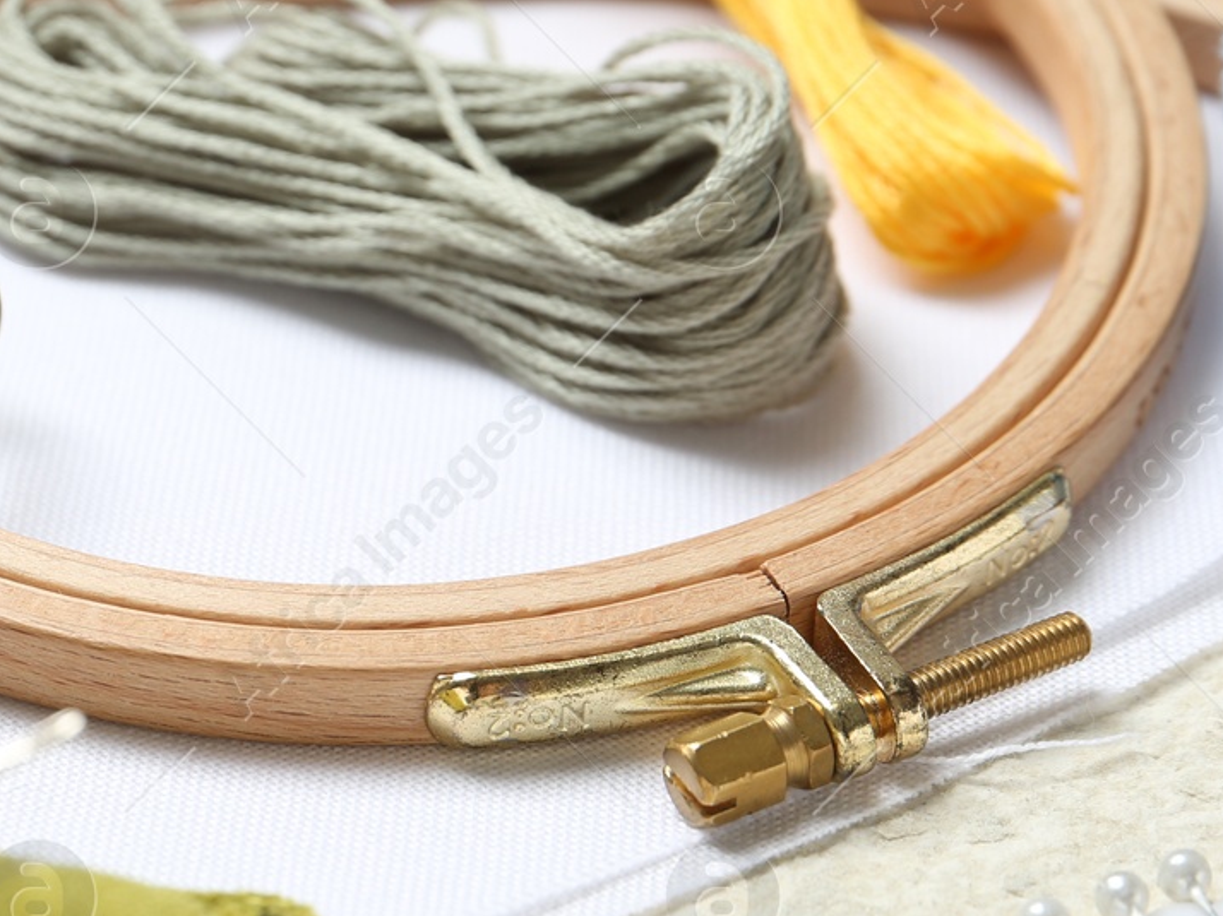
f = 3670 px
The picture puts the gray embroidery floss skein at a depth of 0.304 metres.
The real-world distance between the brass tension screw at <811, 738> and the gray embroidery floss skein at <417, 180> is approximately 0.064 metres.
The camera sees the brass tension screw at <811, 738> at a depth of 0.267 metres.
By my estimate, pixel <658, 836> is 0.272 metres from the camera.
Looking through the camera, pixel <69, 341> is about 0.310 metres away.
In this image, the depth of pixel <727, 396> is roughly 0.297 metres.
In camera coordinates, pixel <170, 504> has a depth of 0.297 metres.
